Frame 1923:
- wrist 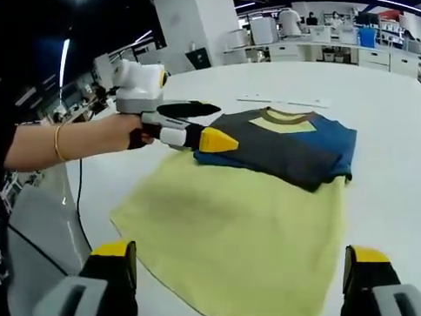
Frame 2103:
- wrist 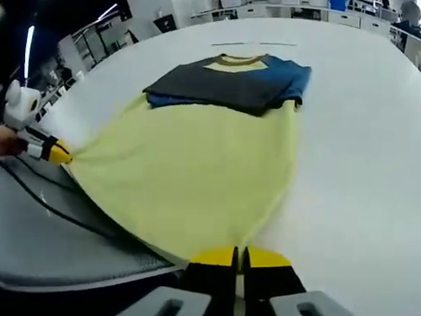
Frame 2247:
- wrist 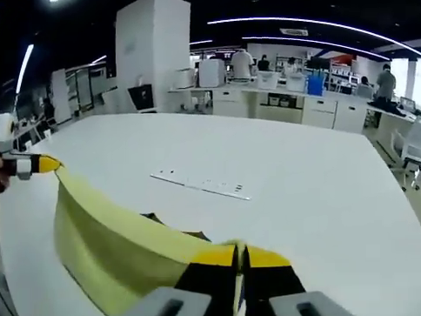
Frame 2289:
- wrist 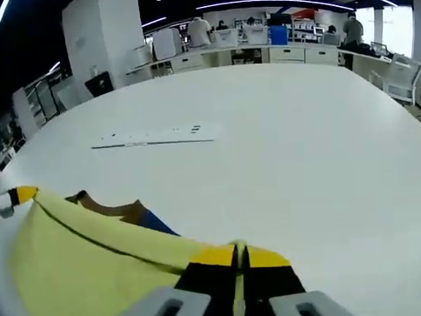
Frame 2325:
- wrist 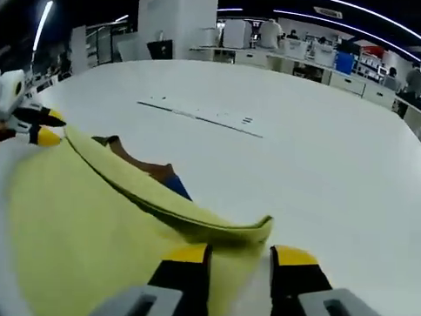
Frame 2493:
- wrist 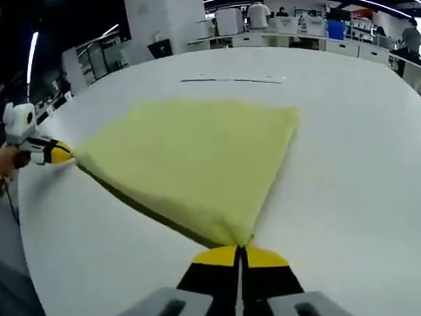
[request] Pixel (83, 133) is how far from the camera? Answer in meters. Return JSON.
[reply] {"result_m": 0.41}
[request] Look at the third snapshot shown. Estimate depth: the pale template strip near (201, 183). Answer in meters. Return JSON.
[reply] {"result_m": 0.46}
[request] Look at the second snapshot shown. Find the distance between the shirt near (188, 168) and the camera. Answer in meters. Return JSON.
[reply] {"result_m": 0.18}
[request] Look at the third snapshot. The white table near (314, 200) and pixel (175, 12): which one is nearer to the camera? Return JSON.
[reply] {"result": "white table near (314, 200)"}
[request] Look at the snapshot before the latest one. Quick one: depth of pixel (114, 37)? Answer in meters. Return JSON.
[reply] {"result_m": 4.59}
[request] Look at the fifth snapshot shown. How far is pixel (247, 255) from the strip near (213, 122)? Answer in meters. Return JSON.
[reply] {"result_m": 0.22}
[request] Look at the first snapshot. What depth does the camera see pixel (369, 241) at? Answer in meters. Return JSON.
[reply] {"result_m": 0.14}
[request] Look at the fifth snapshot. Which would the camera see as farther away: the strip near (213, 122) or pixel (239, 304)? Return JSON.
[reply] {"result": "strip near (213, 122)"}
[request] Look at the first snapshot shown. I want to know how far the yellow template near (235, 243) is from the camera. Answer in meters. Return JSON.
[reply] {"result_m": 0.21}
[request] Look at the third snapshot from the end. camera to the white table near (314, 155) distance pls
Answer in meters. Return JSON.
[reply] {"result_m": 0.19}
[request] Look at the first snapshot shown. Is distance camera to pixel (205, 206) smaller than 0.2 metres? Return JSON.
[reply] {"result": false}
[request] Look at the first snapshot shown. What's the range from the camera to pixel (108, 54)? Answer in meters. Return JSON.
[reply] {"result_m": 4.92}
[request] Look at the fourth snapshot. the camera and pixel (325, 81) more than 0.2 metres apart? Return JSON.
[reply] {"result": true}
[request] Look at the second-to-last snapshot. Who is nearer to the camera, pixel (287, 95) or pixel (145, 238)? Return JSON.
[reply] {"result": "pixel (145, 238)"}
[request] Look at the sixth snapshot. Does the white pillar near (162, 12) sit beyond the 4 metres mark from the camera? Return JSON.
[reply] {"result": false}
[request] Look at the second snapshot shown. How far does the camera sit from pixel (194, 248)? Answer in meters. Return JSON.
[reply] {"result_m": 0.12}
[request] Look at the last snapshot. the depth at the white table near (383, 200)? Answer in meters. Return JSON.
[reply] {"result_m": 0.11}
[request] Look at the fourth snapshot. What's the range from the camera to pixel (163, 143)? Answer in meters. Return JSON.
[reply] {"result_m": 0.29}
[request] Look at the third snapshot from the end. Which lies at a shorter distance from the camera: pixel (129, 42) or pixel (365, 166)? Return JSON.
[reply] {"result": "pixel (365, 166)"}
